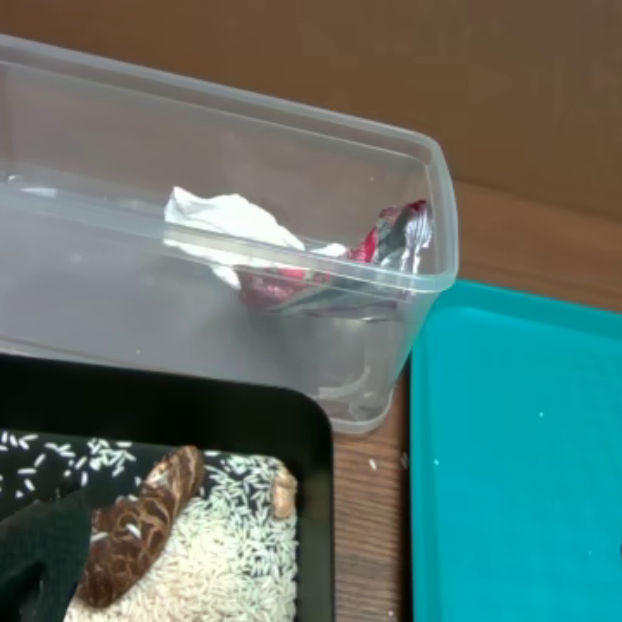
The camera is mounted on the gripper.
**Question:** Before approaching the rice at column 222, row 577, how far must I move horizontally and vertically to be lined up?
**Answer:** left 55 millimetres, down 123 millimetres

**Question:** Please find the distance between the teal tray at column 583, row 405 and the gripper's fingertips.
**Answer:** 305 millimetres

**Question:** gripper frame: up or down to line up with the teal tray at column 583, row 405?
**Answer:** down

